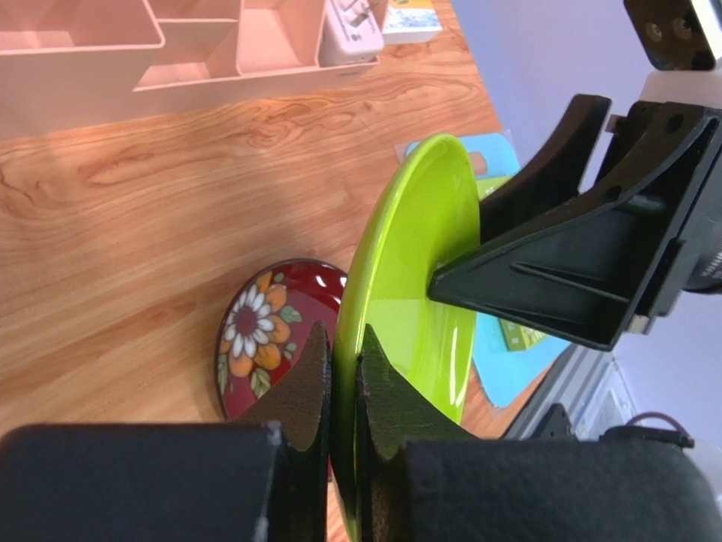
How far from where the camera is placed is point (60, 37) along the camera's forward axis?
292mm

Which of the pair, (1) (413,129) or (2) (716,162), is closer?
(2) (716,162)

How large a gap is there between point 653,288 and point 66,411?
0.29m

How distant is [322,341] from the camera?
0.12 meters

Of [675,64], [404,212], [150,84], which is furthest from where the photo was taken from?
[150,84]

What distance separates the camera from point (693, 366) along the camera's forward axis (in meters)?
0.69

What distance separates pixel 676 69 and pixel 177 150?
29.0cm

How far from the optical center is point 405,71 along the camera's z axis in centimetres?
54.9

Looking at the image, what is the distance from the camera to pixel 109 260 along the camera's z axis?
287 millimetres

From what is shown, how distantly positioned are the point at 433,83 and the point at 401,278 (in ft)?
1.53

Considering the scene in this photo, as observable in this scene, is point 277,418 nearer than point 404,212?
Yes

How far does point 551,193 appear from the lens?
9.74 inches

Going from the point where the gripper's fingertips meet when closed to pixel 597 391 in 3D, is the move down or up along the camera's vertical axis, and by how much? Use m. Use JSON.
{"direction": "down", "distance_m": 0.147}

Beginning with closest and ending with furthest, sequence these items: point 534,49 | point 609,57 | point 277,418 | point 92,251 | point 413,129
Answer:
point 277,418
point 92,251
point 413,129
point 609,57
point 534,49

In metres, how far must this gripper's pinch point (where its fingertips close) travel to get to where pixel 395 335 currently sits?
0.04

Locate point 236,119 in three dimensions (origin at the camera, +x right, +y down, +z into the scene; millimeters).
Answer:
(-97, -117, 375)

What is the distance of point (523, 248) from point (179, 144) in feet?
0.81

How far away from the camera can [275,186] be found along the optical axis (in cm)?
38.6

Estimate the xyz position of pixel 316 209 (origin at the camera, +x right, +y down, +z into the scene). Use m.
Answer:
(-0.038, -0.051, 0.410)

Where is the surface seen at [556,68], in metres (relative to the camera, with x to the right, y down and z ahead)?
(0.254, -0.263, 0.642)

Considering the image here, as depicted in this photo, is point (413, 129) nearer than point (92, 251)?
No

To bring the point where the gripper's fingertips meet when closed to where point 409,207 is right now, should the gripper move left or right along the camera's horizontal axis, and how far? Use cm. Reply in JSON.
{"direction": "right", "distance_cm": 2.2}

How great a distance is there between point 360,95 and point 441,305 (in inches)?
12.98

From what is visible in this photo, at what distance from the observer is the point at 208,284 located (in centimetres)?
32.8

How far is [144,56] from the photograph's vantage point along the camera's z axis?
24.6 centimetres

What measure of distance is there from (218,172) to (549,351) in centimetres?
47.2

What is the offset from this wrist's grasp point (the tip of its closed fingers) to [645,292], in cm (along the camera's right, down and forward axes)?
(12.4, -1.1, 5.8)
